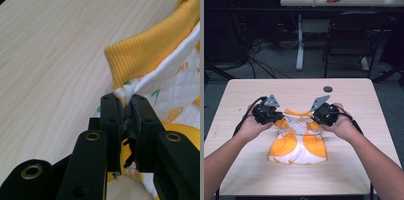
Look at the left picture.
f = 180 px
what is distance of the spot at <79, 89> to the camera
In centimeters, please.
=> It's about 24.4cm away.
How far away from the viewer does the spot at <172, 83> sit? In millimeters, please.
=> 136mm from the camera.
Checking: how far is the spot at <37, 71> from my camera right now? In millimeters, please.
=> The depth is 269mm.
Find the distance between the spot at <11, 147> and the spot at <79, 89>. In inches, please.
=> Somewhere around 4.4in.
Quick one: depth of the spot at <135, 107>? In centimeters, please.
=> Approximately 9.1cm.
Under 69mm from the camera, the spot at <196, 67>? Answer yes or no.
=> no
